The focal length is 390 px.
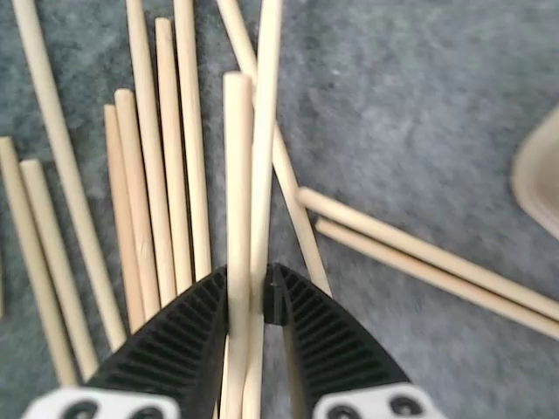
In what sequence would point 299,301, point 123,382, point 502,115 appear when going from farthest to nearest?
point 502,115, point 299,301, point 123,382

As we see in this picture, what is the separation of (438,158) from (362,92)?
0.115ft

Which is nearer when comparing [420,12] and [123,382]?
[123,382]

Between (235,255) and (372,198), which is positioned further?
(372,198)

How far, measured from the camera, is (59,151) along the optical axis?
0.130 metres

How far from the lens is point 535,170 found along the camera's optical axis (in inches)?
5.13

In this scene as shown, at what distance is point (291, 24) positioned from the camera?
12.5cm

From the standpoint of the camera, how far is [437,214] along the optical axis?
142 millimetres

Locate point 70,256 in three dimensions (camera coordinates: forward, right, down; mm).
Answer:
(143, -79, 17)

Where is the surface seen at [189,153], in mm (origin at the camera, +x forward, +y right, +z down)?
(131, -33, -19)

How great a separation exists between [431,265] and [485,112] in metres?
0.057

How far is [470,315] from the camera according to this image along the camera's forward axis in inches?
6.02

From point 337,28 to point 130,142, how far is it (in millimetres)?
77

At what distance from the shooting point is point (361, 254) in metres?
0.146

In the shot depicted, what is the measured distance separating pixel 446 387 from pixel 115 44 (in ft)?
0.577

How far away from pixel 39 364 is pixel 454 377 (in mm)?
164

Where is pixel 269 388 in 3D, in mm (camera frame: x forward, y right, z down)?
(159, -7, 71)

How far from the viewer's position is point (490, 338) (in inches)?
6.12

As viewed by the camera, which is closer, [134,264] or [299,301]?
[299,301]

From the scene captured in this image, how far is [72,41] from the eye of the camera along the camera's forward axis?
0.125 metres

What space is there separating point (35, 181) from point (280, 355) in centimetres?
10.8

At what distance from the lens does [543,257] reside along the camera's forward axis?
0.484 feet

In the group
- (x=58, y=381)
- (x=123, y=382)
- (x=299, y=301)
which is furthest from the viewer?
(x=58, y=381)
